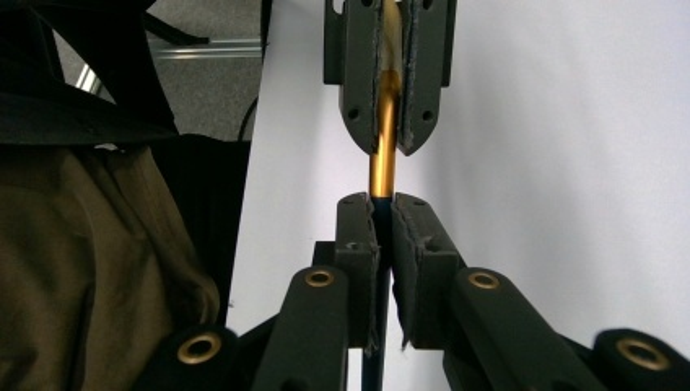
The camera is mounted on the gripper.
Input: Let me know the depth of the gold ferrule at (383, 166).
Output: 9.0 cm
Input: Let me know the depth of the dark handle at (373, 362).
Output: 8.6 cm
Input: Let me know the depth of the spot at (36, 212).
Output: 26.3 cm
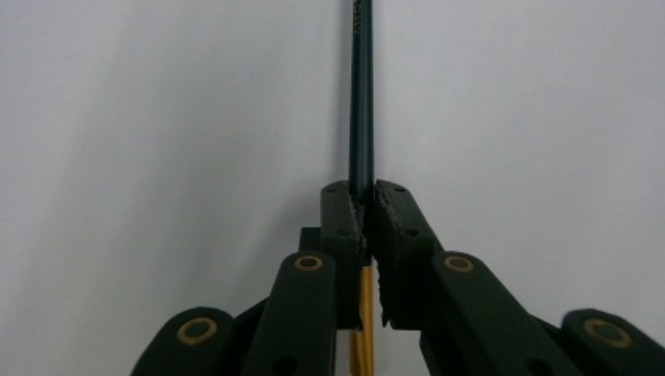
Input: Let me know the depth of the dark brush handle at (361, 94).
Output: 10.1 cm
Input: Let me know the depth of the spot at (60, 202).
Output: 11.7 cm
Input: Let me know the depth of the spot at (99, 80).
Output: 11.7 cm
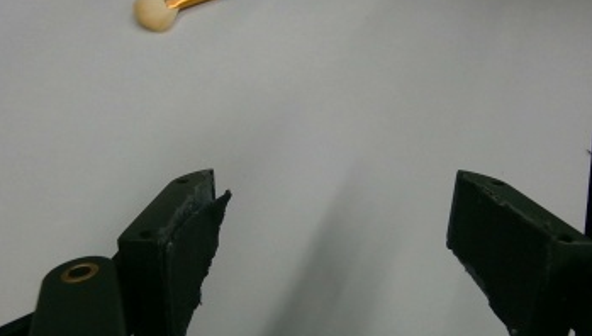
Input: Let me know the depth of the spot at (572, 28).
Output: 25.9 cm
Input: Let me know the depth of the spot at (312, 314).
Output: 15.5 cm
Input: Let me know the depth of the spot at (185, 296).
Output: 7.6 cm
